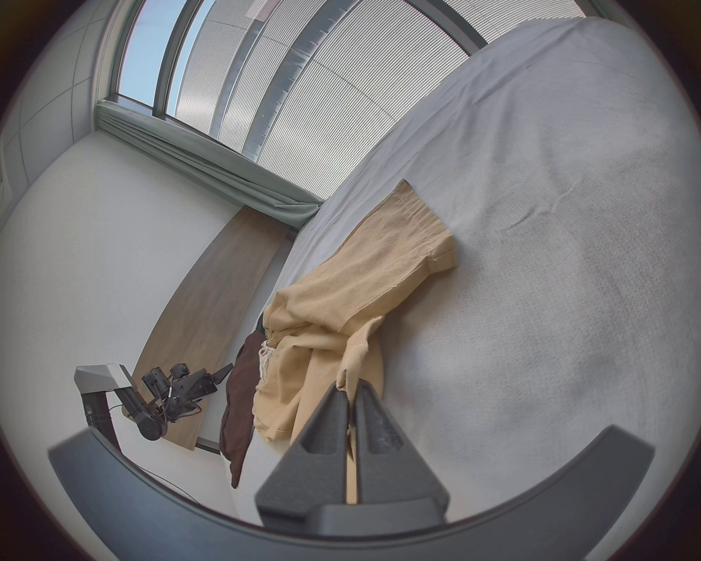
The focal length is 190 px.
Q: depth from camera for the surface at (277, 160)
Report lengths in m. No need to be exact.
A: 1.08
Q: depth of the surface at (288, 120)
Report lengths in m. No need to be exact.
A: 0.89
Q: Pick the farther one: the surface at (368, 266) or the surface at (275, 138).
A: surface at (275, 138)
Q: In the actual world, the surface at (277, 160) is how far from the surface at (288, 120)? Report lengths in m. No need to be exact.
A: 0.27
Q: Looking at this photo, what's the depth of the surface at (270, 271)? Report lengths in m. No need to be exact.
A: 1.16
